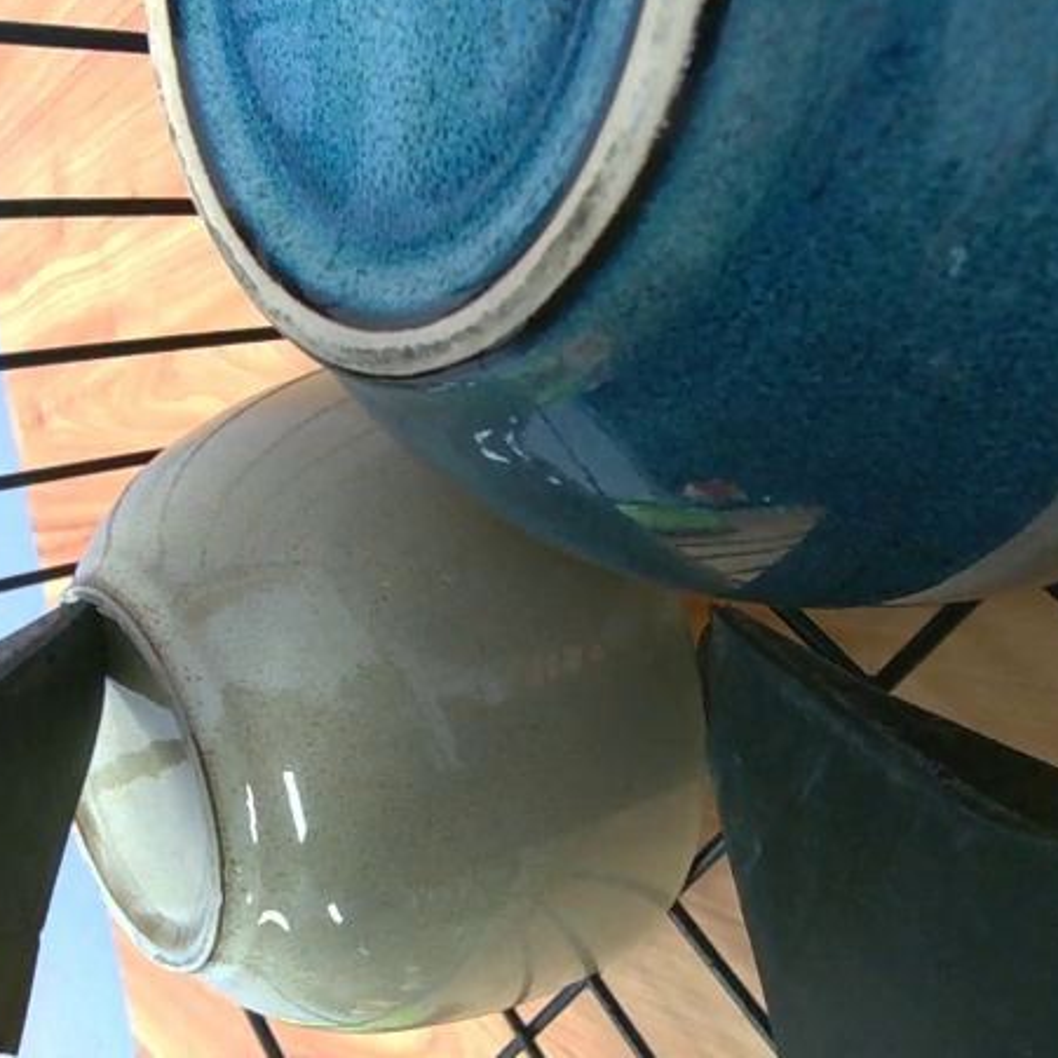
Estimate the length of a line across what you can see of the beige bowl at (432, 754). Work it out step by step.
Real size ≈ 9.2 cm
Opposite edges: (80, 566), (648, 927)
Size in the image = √((648 − 80)² + (927 − 566)²) = 673 px
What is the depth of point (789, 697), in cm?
11.3
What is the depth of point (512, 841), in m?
0.122
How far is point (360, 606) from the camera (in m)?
0.120
